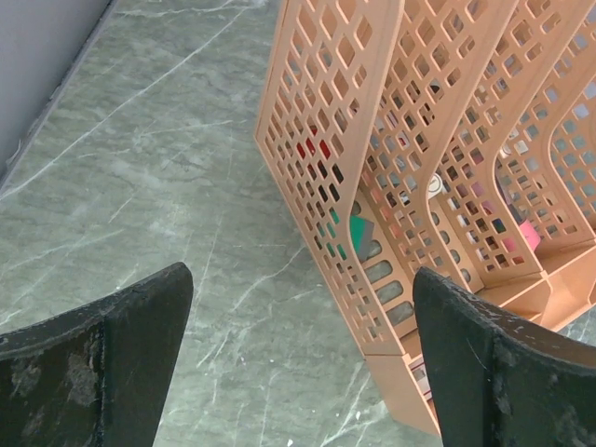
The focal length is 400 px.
Q1. Find out if the spot at pixel column 306, row 47 is farther than 0.44 m from the camera
(a) No
(b) Yes
A1. (a) No

Q2. Estimate the true distance between the spot at pixel column 459, row 423 and the spot at pixel column 287, row 354.
(a) 0.288 m
(b) 0.537 m
(c) 0.155 m
(d) 0.083 m
A2. (a) 0.288 m

Q3. Checking: how far is the spot at pixel column 225, row 310 from the spot at pixel column 340, row 402?
(a) 0.031 m
(b) 0.065 m
(c) 0.288 m
(d) 0.136 m
A3. (d) 0.136 m

Q4. Depth estimate for the spot at pixel column 232, row 171, please.
(a) 0.415 m
(b) 3.083 m
(c) 1.580 m
(d) 0.809 m
A4. (a) 0.415 m

Q5. Measure the straight-line distance from the spot at pixel column 513, row 372 to the spot at pixel column 306, row 47.
(a) 0.110 m
(b) 0.235 m
A5. (b) 0.235 m

